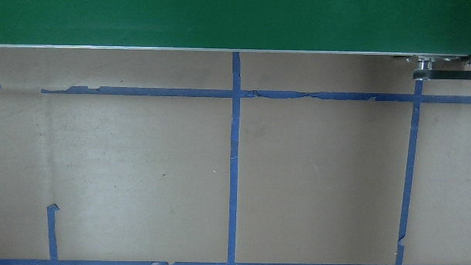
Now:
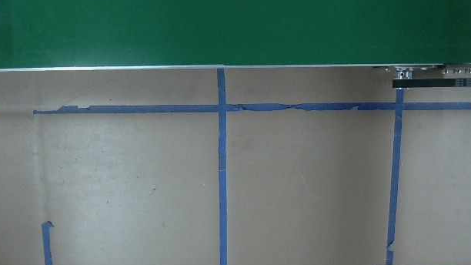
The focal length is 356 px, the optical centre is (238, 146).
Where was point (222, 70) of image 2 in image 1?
[238, 54]
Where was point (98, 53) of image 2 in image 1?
[113, 31]
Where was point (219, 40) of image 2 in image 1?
[239, 22]
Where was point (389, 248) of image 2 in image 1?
[400, 243]
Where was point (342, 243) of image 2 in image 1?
[352, 235]
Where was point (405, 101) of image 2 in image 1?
[423, 93]
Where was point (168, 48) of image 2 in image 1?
[185, 29]
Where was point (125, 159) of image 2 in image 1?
[135, 143]
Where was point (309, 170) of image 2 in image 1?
[323, 161]
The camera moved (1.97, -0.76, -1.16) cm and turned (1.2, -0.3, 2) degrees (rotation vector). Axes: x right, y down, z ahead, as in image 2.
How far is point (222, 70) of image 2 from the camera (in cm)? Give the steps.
Match in image 1: (238, 54)
Lens distortion: small
Without the rotation = (238, 54) rotated by (-1.2, 0.3, -2) degrees = (237, 62)
Disparity in x = 237 - 222 = 15 px
Pixels from centre = 237 - 238 = -1 px
Depth = (focal length · move right - pixels from centre · move ahead) / disparity = (356 · 1.97 - (-1) · (-1.16)) / 15 = (701.32 - 1.16) / 15 = 700.16 / 15 = 46.7 cm
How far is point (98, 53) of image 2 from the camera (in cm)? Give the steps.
Match in image 1: (113, 31)
Lens distortion: small
Without the rotation = (113, 31) rotated by (-1.2, 0.3, -2) degrees = (112, 44)
Disparity in x = 112 - 98 = 14 px
Pixels from centre = 112 - 238 = -126 px
Depth = (focal length · move right - pixels from centre · move ahead) / disparity = (356 · 1.97 - (-126) · (-1.16)) / 14 = (701.32 - 146.16) / 14 = 555.16 / 14 = 39.7 cm
